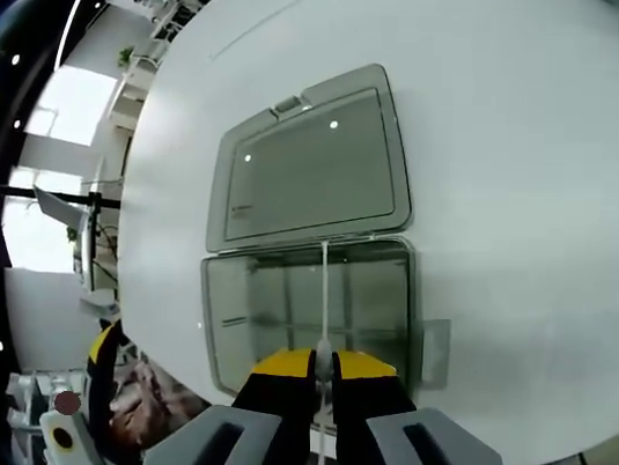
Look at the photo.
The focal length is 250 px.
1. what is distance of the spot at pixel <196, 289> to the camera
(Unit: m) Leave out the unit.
0.274
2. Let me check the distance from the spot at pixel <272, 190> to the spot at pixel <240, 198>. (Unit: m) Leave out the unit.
0.035
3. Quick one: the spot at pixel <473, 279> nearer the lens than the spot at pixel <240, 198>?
yep
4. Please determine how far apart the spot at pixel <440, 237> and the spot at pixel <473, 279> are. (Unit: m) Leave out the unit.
0.033
